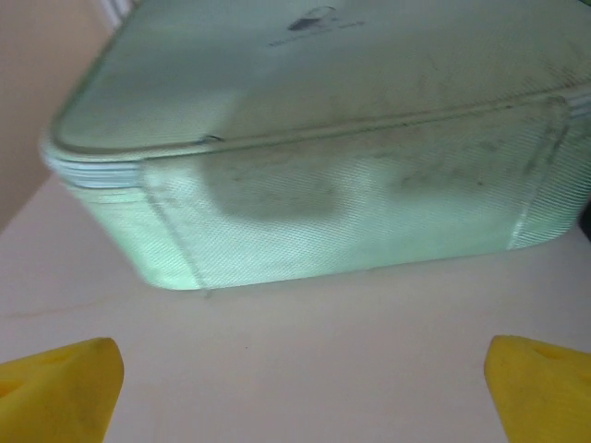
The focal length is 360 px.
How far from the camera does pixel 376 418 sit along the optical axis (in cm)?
14.3

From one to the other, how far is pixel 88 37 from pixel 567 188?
0.480 metres

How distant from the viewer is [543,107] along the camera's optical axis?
124mm

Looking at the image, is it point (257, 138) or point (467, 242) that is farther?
point (467, 242)

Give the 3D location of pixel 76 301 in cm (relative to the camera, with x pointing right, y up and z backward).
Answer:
(-12.5, -4.6, -20.4)

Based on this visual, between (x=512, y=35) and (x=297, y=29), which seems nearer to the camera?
(x=512, y=35)

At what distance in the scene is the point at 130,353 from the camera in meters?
0.178

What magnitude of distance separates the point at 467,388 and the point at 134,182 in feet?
0.510

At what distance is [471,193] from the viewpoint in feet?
0.487

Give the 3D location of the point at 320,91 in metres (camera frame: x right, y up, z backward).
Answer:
(0.010, 0.052, -0.144)

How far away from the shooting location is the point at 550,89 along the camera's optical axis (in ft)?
0.411

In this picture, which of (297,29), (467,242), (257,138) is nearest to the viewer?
(257,138)

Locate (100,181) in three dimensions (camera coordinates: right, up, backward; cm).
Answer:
(-7.6, 1.5, -14.1)

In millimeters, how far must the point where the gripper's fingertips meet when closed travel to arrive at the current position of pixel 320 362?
74

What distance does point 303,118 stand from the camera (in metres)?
0.134

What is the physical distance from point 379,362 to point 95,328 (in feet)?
0.479

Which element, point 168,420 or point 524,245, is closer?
point 168,420

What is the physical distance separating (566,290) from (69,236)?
288 millimetres

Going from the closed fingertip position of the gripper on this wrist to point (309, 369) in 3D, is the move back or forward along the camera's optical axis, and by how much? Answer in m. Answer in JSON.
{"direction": "forward", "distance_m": 0.066}

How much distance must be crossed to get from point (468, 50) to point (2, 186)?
35.0 cm

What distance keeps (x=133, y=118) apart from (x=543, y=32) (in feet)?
0.568

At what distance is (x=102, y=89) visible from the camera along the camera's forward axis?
17.1 centimetres

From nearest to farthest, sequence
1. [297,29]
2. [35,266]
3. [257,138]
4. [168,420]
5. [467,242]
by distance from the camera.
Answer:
[257,138], [168,420], [467,242], [297,29], [35,266]

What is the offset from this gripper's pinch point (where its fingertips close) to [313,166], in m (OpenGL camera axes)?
(0.005, 0.055, -0.042)

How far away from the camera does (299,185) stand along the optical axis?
0.141m

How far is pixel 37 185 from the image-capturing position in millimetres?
291

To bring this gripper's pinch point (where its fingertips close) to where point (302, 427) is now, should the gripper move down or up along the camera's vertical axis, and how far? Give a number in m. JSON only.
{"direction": "down", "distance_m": 0.048}
